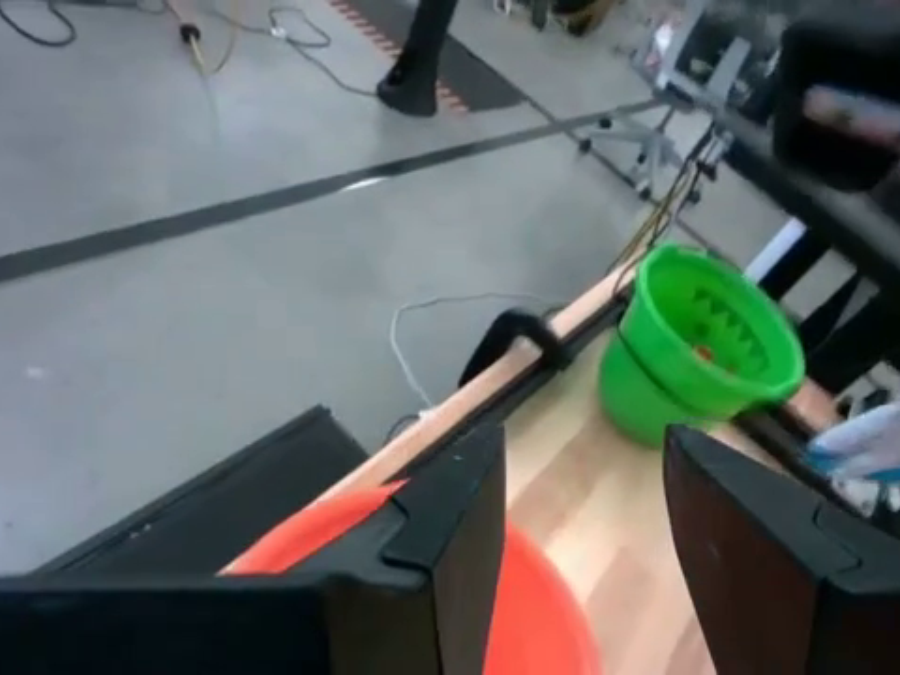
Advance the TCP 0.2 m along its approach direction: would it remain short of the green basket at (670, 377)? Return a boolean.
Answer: True
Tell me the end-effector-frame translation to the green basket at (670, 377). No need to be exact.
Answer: Right: 10 cm, then down: 14 cm, then forward: 35 cm.
